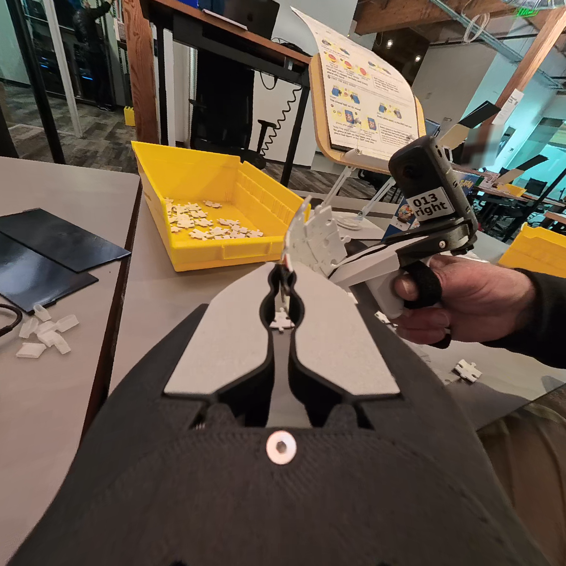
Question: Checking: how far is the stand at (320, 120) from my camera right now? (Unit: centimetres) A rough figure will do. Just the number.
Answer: 47

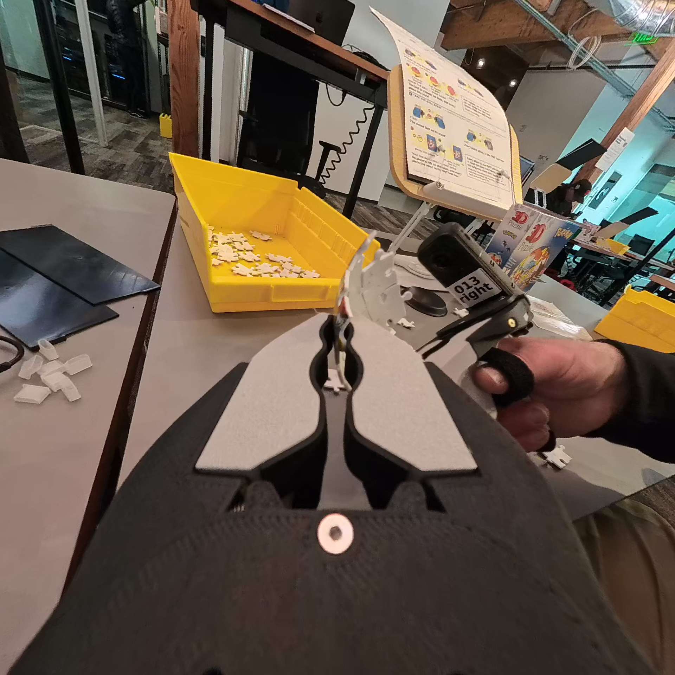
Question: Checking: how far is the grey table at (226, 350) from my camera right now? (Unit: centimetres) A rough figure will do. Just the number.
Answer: 29

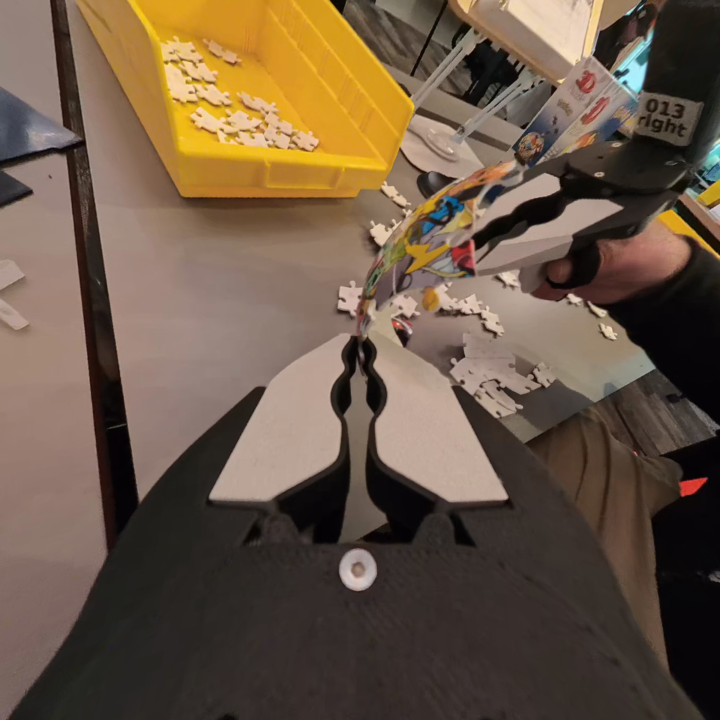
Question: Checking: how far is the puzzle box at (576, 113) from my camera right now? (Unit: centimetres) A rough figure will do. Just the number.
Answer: 42

